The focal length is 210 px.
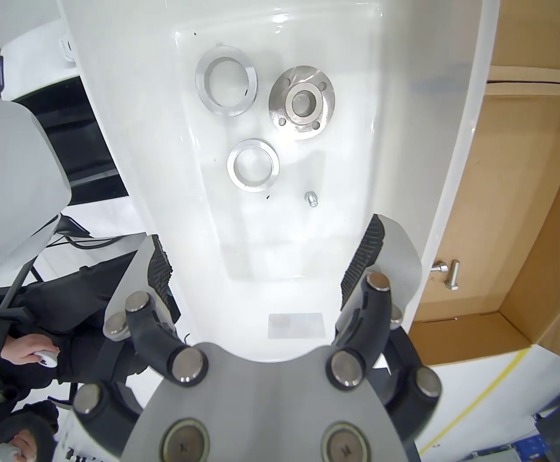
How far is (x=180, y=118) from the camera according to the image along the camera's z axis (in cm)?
18.9

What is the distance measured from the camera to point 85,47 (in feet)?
0.323

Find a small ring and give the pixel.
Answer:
(253, 164)

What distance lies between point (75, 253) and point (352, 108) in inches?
60.42

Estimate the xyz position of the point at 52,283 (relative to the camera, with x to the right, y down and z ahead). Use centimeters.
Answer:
(-73.7, 19.5, 68.5)

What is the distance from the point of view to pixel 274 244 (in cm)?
25.5

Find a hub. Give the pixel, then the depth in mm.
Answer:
(302, 101), 162 mm

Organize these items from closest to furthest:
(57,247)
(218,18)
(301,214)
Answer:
(218,18) < (301,214) < (57,247)

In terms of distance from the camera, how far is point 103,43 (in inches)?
4.30

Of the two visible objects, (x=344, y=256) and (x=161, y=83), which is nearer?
(x=161, y=83)

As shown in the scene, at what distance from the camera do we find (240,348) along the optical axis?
0.215 metres

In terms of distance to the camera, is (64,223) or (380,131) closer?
(380,131)

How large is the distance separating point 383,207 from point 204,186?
193 millimetres

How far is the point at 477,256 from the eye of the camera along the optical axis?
25.3 centimetres

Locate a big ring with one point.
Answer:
(226,80)

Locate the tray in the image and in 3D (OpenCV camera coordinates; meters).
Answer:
(437, 131), at (0.102, -0.057, 0.118)

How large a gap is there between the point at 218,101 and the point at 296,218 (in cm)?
13.5

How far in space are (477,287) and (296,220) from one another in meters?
0.289

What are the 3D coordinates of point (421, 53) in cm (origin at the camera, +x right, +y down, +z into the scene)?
(10.1, -11.4, 12.5)

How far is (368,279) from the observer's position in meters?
0.080

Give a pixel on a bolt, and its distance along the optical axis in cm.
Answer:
[310, 199], 21.9 cm

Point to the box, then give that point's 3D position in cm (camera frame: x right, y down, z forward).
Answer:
(494, 218), at (26.8, -0.9, 22.7)

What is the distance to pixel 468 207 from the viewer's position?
0.222 metres
